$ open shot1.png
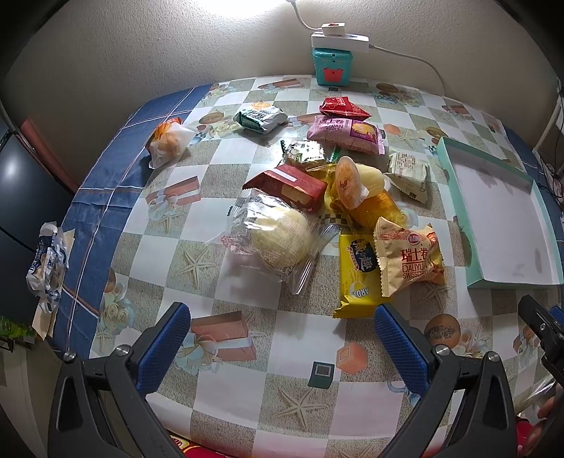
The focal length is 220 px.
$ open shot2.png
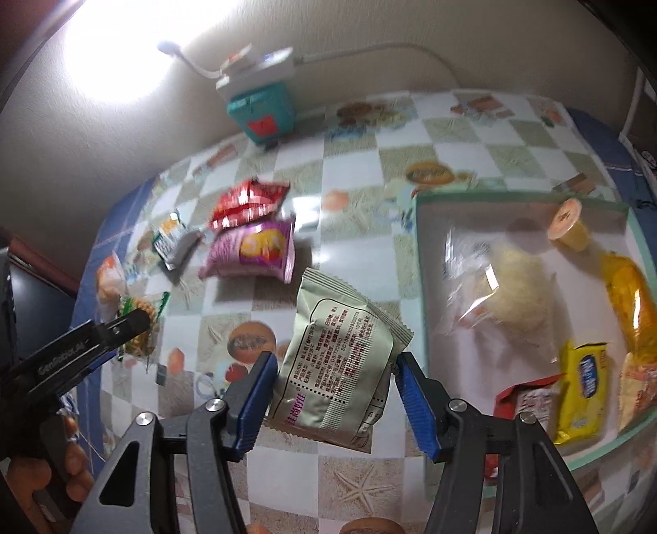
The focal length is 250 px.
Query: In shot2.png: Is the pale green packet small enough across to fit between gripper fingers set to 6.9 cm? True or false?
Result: true
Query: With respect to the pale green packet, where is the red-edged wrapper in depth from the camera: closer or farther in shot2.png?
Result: farther
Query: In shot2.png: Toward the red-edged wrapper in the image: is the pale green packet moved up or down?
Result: up
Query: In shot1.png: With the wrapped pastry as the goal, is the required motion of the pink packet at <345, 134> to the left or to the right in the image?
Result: left
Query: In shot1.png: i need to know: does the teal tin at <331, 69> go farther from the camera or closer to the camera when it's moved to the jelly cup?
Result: closer
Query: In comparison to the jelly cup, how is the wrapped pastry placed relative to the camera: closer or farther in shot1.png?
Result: farther
